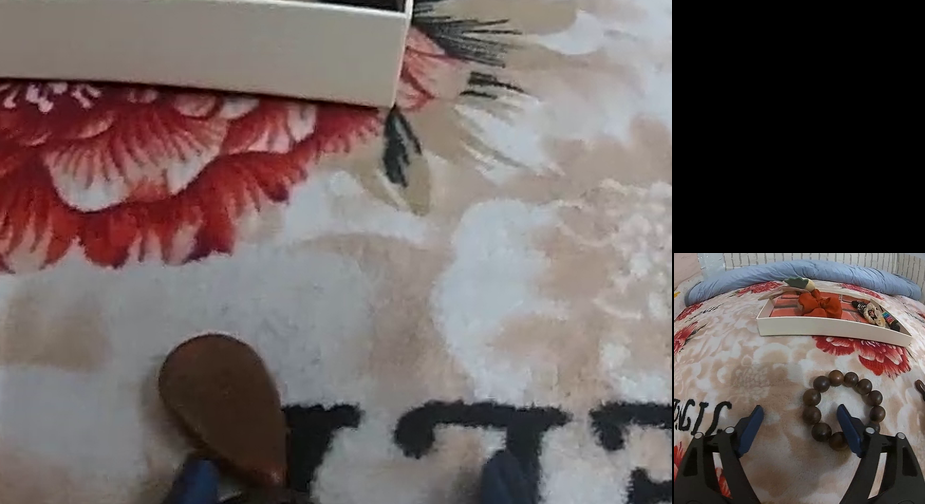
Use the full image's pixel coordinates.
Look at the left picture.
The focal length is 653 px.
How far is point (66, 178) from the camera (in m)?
0.174
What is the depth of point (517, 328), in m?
0.155
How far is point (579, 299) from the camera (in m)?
0.163
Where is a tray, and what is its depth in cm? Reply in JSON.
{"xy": [47, 45], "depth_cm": 18.6}
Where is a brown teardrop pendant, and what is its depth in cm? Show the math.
Location: (227, 404)
Edge pixels: (183, 436), (279, 393)
Size in the image = √((279 - 183)² + (436 - 393)²) = 105 px
Real size ≈ 2.2 cm
Distance from the camera = focal length · real size / size in the image = 653 · 2.2 / 105 = 13.7 cm
